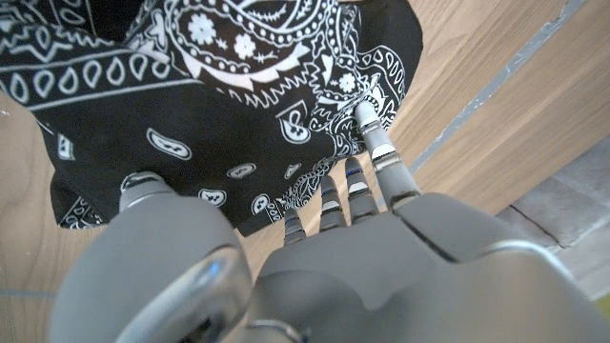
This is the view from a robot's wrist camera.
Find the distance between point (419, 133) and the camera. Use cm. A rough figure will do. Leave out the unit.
28

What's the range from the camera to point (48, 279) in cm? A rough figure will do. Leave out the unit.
33

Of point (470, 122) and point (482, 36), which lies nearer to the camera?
point (482, 36)

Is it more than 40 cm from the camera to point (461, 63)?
no

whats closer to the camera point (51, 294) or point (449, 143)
point (449, 143)

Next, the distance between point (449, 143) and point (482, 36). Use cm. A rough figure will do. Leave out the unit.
12

